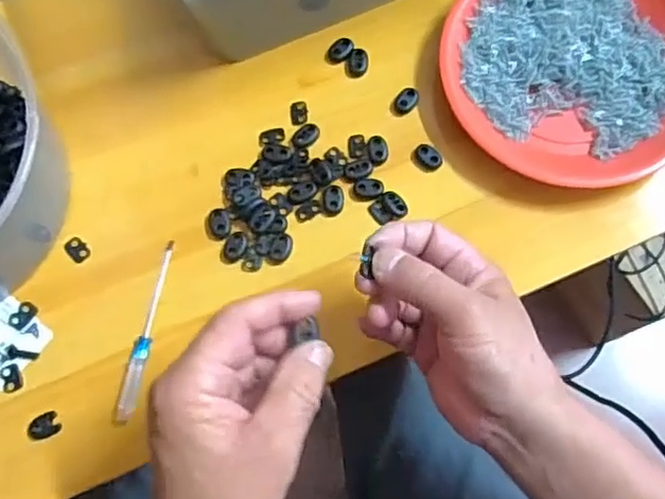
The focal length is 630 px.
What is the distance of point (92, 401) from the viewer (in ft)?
1.421

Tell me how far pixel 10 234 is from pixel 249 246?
0.530 ft

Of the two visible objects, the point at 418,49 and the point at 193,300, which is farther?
the point at 418,49

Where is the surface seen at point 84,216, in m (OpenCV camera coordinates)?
(-0.176, -0.023, 0.468)

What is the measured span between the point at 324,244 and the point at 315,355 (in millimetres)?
147

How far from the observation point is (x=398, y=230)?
0.353m

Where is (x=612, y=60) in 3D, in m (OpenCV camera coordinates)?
(0.213, -0.144, 0.465)

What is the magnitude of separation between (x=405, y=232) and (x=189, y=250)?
0.176 metres

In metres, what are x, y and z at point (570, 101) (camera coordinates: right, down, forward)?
(0.181, -0.113, 0.467)

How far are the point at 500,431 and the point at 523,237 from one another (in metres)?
0.162

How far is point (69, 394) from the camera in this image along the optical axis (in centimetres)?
43.5

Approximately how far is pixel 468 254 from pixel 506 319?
0.052 metres

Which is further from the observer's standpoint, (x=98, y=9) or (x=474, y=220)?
(x=98, y=9)

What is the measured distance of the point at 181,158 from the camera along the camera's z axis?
475 millimetres

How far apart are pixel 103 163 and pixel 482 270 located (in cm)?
29.2

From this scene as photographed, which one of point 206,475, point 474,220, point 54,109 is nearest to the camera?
point 206,475

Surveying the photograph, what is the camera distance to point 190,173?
47.3 cm

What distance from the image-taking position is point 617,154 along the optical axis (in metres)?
0.450

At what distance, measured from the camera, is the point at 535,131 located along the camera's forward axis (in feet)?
1.528

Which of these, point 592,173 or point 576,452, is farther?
point 592,173

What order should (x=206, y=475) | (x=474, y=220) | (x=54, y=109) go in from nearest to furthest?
(x=206, y=475) < (x=474, y=220) < (x=54, y=109)

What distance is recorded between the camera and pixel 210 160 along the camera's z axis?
1.555 ft

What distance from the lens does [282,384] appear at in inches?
12.08
